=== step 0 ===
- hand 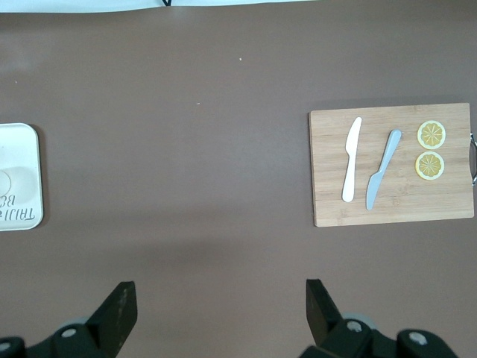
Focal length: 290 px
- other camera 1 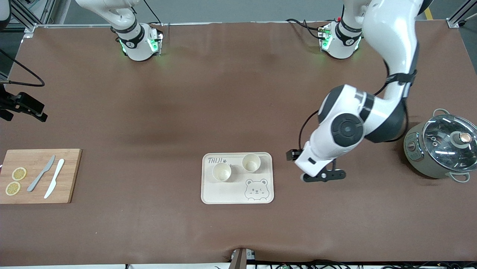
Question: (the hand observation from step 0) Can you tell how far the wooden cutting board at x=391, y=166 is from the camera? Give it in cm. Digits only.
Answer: 58.4

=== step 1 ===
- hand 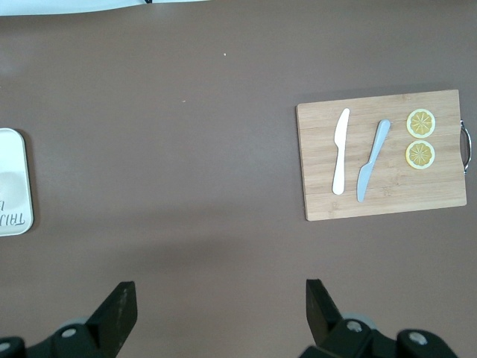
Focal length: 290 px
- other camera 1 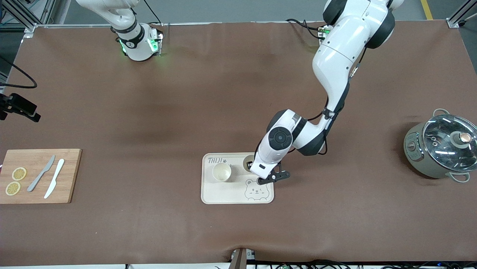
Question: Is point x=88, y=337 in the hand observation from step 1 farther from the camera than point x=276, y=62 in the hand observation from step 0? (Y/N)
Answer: N

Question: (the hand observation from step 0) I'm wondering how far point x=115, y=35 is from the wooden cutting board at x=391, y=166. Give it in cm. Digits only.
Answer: 63.0

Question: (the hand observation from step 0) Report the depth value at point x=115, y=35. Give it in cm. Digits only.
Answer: 59.3

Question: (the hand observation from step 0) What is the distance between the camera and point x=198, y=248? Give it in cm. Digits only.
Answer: 59.9

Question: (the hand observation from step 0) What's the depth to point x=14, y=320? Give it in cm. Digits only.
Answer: 60.1

